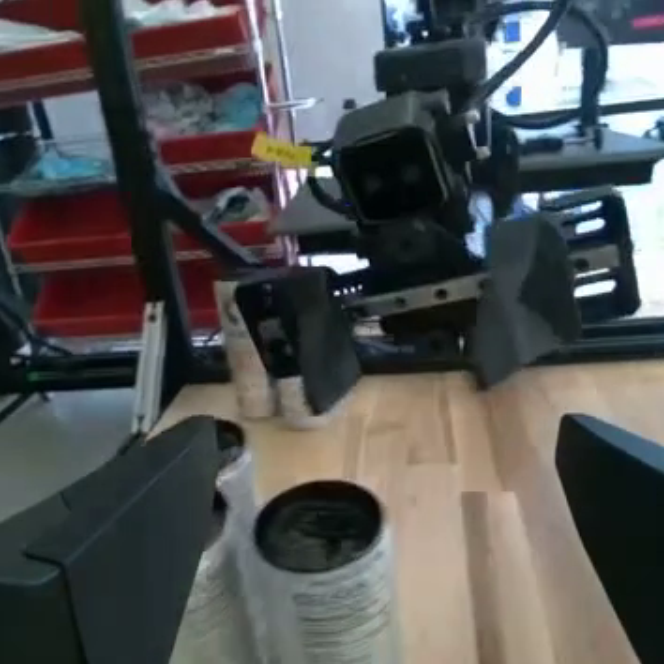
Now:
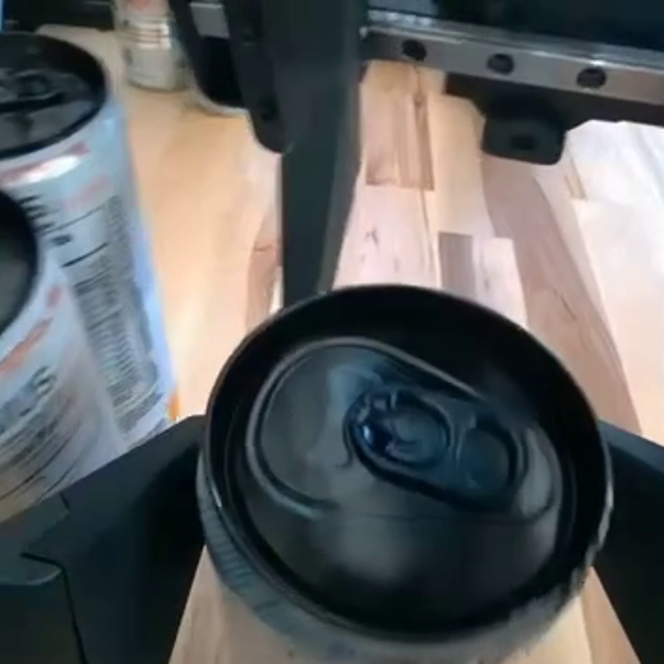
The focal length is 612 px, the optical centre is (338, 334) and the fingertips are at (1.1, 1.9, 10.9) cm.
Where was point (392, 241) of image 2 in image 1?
[428, 503]
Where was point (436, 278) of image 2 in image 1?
[459, 524]
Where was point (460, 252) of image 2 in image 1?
[477, 504]
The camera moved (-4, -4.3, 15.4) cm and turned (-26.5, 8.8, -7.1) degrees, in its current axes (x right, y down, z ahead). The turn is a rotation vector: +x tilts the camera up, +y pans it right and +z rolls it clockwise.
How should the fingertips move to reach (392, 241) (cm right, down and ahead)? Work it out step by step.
Same point in image 1: (428, 503)
Lens distortion: small
Corrected for the turn = (428, 503) rotated by (26.5, -8.8, 7.1) degrees = (328, 218)
Parallax in x = 328 - 392 = -64 px
Pixels from centre = 328 - 338 = -10 px
Depth = (focal length * move right - pixels from centre * move ahead) / parallax = (612 * (-4) - (-10) * 15.4) / (-64) = (-2448 - (-154)) / (-64) = -2294 / (-64) = 35.8 cm
Right of the camera = (x - centre x) * depth / focal length = (392 - 338) * 35.8 / 612 = 3.2 cm
Down from the camera = (y - centre y) * depth / focal length = (241 - 334) * 35.8 / 612 = -5.4 cm
From the fingertips = (right, down, depth) - fingertips = (3.2, -5.4, 35.8) - (1.1, 1.9, 10.9) = (2.1, -7.3, 24.9) cm
Between the fingers? no
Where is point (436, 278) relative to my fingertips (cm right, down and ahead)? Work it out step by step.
Same point in image 1: (459, 524)
Lens distortion: small
Corrected for the turn = (459, 524) rotated by (26.5, -8.8, 7.1) degrees = (354, 241)
Parallax in x = 354 - 436 = -82 px
Pixels from centre = 354 - 338 = 16 px
Depth = (focal length * move right - pixels from centre * move ahead) / parallax = (612 * (-4) - 16 * 15.4) / (-82) = (-2448 - 246.4) / (-82) = -2694.4 / (-82) = 32.9 cm
Right of the camera = (x - centre x) * depth / focal length = (436 - 338) * 32.9 / 612 = 5.3 cm
Down from the camera = (y - centre y) * depth / focal length = (278 - 334) * 32.9 / 612 = -3.0 cm
From the fingertips = (right, down, depth) - fingertips = (5.3, -3.0, 32.9) - (1.1, 1.9, 10.9) = (4.2, -4.9, 22.0) cm
Between the fingers? no
